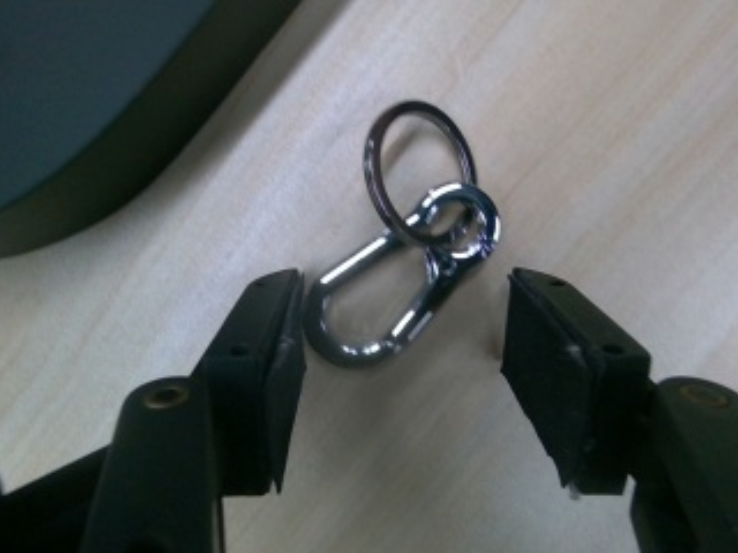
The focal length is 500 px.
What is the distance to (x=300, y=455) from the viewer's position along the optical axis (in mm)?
113

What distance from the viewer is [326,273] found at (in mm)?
111

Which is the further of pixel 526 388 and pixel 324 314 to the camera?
pixel 324 314

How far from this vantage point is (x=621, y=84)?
0.11 metres

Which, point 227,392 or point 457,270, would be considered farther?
point 457,270

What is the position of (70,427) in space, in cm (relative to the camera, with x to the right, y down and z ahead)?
(-6.8, 3.4, 11.1)

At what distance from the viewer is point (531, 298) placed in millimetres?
85

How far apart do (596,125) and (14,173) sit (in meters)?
0.13

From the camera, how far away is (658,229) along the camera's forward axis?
0.12 metres

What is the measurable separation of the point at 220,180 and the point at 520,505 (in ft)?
0.33

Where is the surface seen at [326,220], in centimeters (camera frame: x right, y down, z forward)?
(-1.0, -1.3, 11.2)

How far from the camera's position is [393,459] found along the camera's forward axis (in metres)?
0.11

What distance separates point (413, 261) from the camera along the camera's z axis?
113 mm

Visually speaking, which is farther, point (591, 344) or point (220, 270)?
point (220, 270)

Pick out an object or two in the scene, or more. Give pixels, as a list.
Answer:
- carabiner keyring [400,279]

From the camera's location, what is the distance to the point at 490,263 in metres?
0.11

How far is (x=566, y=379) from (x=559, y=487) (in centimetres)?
5.5

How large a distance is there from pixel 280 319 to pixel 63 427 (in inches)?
2.74
